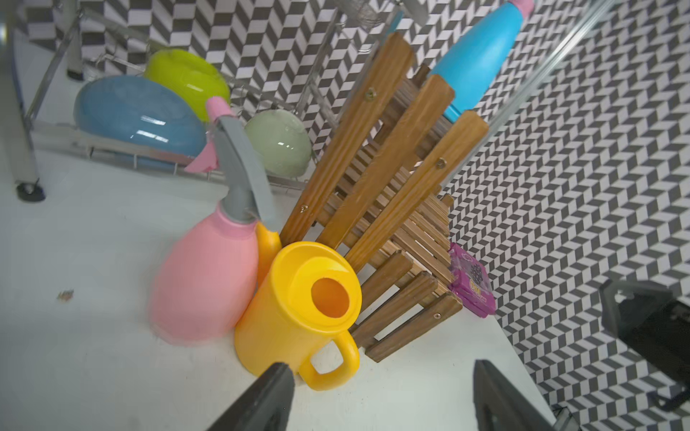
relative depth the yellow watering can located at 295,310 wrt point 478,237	-62.0 cm.
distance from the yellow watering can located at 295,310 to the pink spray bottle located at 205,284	7.8 cm.
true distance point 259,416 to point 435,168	19.5 cm.
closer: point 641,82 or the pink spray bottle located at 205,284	The pink spray bottle located at 205,284.
